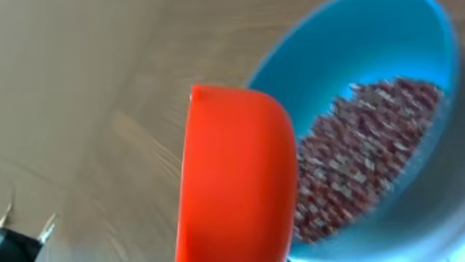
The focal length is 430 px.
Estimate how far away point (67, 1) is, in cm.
90.3
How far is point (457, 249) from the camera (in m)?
0.226
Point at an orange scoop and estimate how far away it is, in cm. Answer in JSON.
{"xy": [239, 156], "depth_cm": 10.3}
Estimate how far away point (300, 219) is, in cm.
28.2
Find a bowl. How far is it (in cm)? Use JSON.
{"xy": [377, 36], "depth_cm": 27.1}
